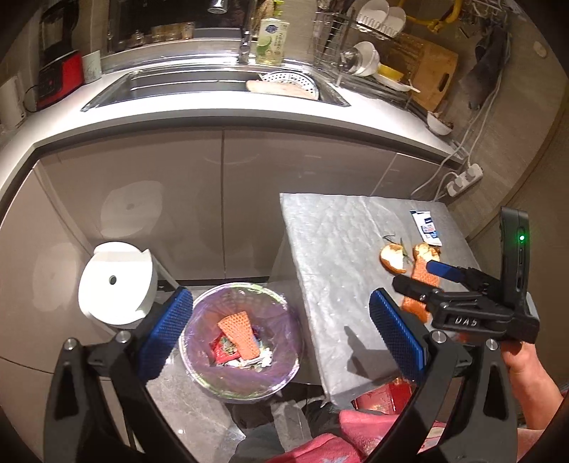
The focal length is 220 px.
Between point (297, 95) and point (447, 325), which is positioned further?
point (297, 95)

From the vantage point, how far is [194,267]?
2.753 ft

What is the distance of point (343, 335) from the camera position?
0.302 metres

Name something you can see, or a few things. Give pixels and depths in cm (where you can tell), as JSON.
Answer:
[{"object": "white-and-blue sachet", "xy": [426, 228], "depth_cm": 49.4}, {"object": "power strip", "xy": [465, 177], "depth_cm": 54.0}, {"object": "white round roll", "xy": [117, 284], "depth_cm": 52.0}, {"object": "orange foam net", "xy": [240, 334]}, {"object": "round bin", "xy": [199, 370], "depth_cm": 36.2}, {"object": "silver-covered table", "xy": [338, 267], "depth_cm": 37.5}]

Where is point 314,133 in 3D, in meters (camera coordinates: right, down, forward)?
(0.075, -0.217, 0.445)

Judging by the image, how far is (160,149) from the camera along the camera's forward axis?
396mm

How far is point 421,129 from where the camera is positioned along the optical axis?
1.901 feet

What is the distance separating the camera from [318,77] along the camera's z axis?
65.6cm

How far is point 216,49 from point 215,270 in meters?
0.936

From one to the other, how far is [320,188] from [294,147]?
0.160m

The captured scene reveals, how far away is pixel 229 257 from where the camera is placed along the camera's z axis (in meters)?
0.812

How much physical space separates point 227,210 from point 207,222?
7.9cm

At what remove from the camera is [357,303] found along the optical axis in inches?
13.35

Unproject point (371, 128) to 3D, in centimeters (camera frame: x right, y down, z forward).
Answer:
(21.1, -24.2, 43.8)

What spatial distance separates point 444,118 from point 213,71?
89.7 centimetres

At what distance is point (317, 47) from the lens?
1.941 feet

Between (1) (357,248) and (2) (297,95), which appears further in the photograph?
(2) (297,95)

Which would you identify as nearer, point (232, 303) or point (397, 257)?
point (397, 257)
